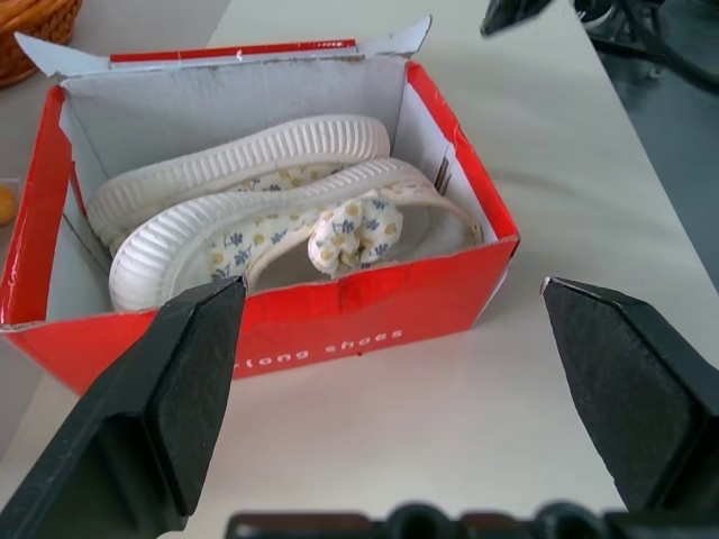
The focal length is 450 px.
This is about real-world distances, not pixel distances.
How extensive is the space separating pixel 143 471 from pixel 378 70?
0.842 ft

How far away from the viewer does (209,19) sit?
429 mm

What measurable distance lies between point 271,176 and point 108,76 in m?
0.103

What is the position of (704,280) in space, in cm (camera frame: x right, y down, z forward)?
(21.8, 0.6, 27.6)

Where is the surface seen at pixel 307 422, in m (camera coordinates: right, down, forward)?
(-0.025, 0.073, 0.210)

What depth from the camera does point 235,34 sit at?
417mm

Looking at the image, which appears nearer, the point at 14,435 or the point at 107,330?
the point at 107,330

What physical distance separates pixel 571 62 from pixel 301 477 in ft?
1.455

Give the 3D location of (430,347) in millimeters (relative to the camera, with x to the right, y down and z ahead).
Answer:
(38, 41, 237)

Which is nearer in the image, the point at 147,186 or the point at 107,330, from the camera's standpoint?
the point at 107,330

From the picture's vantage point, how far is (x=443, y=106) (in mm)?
245

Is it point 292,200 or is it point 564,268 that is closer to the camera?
point 292,200

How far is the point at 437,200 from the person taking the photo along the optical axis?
8.17 inches

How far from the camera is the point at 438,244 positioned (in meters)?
0.218

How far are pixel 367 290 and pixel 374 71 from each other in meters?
0.153

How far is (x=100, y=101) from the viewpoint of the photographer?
24.3 centimetres

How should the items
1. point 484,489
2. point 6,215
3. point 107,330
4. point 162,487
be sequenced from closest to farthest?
point 162,487 → point 107,330 → point 484,489 → point 6,215

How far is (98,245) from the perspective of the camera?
23.1cm

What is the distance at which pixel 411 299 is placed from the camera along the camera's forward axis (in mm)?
199

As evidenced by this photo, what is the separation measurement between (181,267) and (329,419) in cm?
9.8

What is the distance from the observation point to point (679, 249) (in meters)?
0.289

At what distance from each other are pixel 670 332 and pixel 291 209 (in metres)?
0.166

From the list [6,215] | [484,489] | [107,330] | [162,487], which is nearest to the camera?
[162,487]
